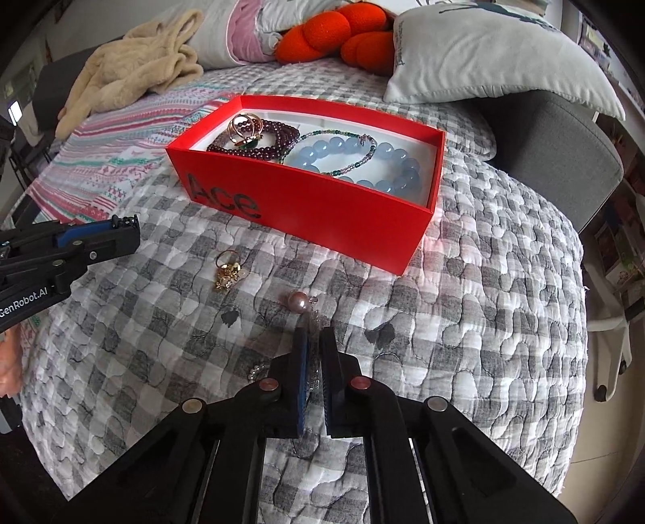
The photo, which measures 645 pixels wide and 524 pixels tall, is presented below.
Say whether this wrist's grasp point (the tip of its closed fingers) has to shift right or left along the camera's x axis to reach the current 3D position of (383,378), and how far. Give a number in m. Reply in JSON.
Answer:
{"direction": "right", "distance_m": 0.034}

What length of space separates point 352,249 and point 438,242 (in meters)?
0.07

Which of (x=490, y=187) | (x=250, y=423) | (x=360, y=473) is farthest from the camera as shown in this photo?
(x=490, y=187)

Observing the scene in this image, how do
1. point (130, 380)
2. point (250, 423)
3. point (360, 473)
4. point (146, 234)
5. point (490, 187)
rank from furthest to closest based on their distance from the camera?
point (490, 187)
point (146, 234)
point (130, 380)
point (360, 473)
point (250, 423)

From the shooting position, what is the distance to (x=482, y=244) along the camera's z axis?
0.16 m

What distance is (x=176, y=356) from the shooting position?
4.82 inches

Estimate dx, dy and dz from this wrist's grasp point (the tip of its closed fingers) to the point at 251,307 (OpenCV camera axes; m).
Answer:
(-0.038, -0.016, 0.010)

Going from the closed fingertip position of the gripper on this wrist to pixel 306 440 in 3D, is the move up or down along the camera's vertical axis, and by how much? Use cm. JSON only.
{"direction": "down", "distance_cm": 4.6}

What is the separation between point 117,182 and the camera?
0.870 feet

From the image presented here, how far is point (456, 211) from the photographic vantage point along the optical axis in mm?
177

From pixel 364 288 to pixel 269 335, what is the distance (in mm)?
60

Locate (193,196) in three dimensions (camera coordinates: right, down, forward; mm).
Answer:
(-101, -63, 181)

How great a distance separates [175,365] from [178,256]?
0.258 feet

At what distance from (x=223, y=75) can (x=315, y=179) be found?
0.75 meters

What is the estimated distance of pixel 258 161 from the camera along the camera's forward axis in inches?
4.73

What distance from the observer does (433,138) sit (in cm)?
14.3

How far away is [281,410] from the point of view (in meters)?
0.07

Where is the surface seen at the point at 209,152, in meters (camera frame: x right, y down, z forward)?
(-0.065, -0.073, 0.129)

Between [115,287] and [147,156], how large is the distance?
30.4cm

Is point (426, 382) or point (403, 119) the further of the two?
point (403, 119)

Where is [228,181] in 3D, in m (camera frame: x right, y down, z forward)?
(-0.055, -0.058, 0.145)

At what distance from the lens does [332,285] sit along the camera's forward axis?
14.5 centimetres

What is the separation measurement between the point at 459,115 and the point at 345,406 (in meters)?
0.46

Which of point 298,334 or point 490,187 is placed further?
point 490,187

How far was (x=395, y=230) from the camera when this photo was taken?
0.12 m

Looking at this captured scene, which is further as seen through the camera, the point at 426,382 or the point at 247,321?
the point at 247,321

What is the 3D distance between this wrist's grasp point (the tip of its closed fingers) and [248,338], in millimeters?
38
